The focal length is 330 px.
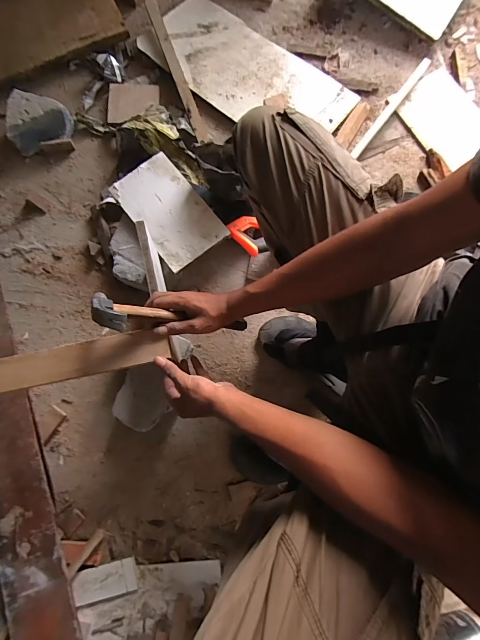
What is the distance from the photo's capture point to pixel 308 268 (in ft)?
1.365

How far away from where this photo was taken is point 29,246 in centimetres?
77.9

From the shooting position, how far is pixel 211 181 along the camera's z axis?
65.5 centimetres

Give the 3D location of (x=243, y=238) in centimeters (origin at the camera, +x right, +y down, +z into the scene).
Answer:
(0.6, -17.3, 71.5)

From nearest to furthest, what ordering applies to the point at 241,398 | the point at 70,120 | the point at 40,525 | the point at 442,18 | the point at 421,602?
the point at 421,602 < the point at 241,398 < the point at 40,525 < the point at 70,120 < the point at 442,18

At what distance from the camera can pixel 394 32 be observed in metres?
0.902

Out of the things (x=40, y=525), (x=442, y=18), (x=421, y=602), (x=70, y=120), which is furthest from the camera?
(x=442, y=18)

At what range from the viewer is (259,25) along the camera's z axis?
3.019 feet

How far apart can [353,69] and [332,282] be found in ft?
2.654

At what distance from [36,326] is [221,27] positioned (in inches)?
35.93

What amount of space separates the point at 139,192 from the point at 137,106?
285 mm

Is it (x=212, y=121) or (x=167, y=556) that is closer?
(x=167, y=556)

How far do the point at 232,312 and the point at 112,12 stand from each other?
0.908 metres

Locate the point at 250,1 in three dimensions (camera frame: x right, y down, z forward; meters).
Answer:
(0.027, -0.868, 0.922)

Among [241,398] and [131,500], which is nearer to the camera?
[241,398]

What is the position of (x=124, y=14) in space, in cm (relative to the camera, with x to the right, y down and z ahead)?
(-31.1, -81.4, 89.6)

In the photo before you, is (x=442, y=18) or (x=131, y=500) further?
(x=442, y=18)

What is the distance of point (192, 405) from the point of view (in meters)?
0.494

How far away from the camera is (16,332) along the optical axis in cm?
74.0

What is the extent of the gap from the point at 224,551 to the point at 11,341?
618 millimetres

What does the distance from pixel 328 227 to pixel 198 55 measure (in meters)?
0.741

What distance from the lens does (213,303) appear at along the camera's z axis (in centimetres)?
50.7

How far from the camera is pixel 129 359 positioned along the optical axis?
0.507m
